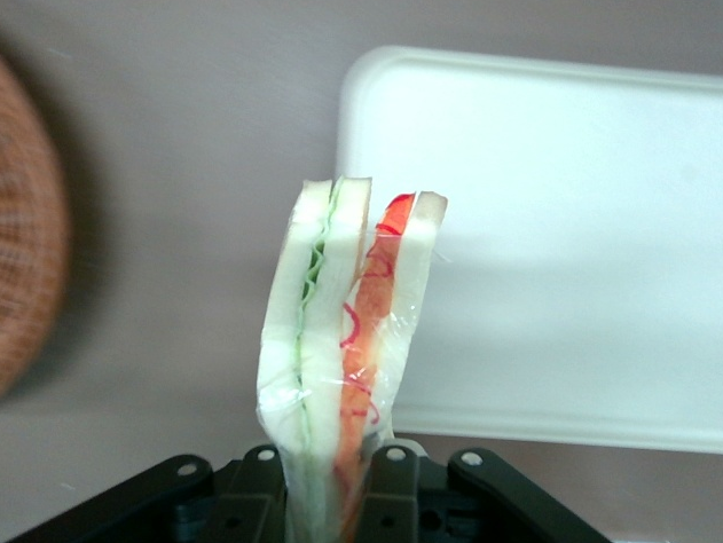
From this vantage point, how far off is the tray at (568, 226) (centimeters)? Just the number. 31.3
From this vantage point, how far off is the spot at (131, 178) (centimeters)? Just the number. 30.4
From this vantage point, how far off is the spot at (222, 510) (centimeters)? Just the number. 8.9
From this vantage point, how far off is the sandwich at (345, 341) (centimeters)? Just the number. 11.9
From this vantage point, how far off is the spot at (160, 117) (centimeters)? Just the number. 29.8
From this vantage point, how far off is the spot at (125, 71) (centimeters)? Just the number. 29.1
